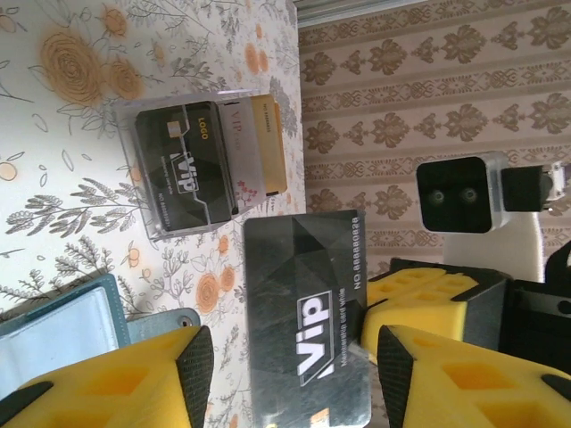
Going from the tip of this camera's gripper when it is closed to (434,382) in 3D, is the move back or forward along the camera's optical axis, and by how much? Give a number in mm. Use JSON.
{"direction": "back", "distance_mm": 33}

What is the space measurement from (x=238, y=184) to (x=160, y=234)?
7.6 cm

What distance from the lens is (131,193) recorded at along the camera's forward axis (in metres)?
0.254

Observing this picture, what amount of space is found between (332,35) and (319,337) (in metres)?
0.717

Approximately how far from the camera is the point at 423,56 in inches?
25.42

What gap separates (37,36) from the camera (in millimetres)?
191

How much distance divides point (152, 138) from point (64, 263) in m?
0.102

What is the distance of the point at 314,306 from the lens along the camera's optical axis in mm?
117

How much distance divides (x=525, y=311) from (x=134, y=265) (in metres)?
0.244

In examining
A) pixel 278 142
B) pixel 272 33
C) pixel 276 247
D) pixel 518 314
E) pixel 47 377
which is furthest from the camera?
pixel 272 33

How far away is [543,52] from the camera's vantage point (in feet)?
1.904

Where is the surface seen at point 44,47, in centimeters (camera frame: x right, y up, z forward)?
(-13.9, 9.5, 19.5)

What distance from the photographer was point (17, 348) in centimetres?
17.1

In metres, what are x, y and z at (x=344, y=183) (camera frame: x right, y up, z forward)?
(0.115, 0.064, 0.710)

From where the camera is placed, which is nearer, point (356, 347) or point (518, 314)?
point (356, 347)

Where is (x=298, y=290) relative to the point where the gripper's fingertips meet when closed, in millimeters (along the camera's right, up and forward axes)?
(1, 10, 20)

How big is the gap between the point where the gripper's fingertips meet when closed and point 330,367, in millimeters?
37

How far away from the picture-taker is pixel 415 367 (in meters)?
0.067

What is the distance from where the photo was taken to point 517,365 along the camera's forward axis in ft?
0.217

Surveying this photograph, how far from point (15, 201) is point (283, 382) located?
16.7cm

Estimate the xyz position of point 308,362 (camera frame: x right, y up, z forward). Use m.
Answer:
(0.007, -0.050, 0.117)

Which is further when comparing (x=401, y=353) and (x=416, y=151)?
(x=416, y=151)

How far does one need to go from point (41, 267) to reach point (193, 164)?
11.6 centimetres

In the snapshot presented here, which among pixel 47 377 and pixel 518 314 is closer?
pixel 47 377

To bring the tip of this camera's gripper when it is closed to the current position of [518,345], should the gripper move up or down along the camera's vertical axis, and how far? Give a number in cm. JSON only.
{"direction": "down", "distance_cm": 2.6}

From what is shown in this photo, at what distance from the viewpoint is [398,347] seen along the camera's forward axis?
0.253 ft

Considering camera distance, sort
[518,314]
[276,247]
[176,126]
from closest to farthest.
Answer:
[276,247]
[518,314]
[176,126]
